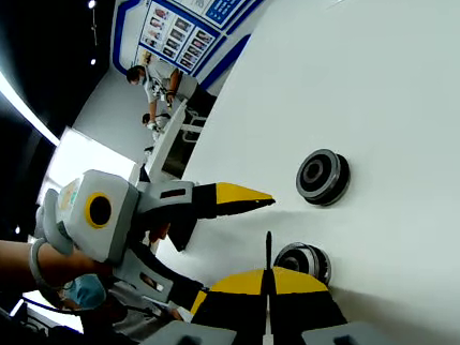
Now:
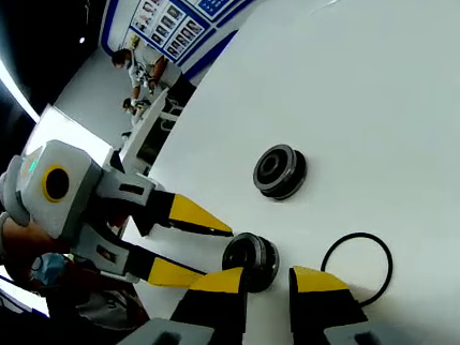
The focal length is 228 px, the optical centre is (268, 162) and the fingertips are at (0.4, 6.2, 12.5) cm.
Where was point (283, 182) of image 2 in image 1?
[329, 188]
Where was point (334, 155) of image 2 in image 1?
[373, 157]
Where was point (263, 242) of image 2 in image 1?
[314, 251]
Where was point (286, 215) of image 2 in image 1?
[335, 222]
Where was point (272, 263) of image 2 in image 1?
[325, 271]
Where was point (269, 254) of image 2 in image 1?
[322, 263]
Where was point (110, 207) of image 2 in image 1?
[152, 221]
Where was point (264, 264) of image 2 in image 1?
[317, 273]
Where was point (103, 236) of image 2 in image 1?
[146, 263]
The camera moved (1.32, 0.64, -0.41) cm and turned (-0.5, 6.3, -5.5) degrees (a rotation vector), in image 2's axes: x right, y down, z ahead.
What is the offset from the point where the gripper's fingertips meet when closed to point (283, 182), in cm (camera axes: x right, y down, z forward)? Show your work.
Match in image 1: (329, 188)
Lens distortion: too large to triangulate
Depth: about 16.4 cm
Right of the camera = (x - centre x) * depth / focal length = (283 - 268) * 16.4 / 228 = 1.1 cm
Down from the camera = (y - centre y) * depth / focal length = (182 - 162) * 16.4 / 228 = 1.4 cm
Offset = (right, down, depth) - fingertips = (1.1, 1.4, 16.4) - (0.4, 6.2, 12.5) = (0.7, -4.8, 3.9) cm
Between the fingers? no
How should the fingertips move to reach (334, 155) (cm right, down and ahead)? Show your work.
Match in image 1: (373, 157)
Lens distortion: too large to triangulate
Depth: about 16.5 cm
Right of the camera = (x - centre x) * depth / focal length = (334 - 268) * 16.5 / 228 = 4.8 cm
Down from the camera = (y - centre y) * depth / focal length = (155 - 162) * 16.5 / 228 = -0.5 cm
Offset = (right, down, depth) - fingertips = (4.8, -0.5, 16.5) - (0.4, 6.2, 12.5) = (4.4, -6.7, 4.0) cm
Between the fingers? no
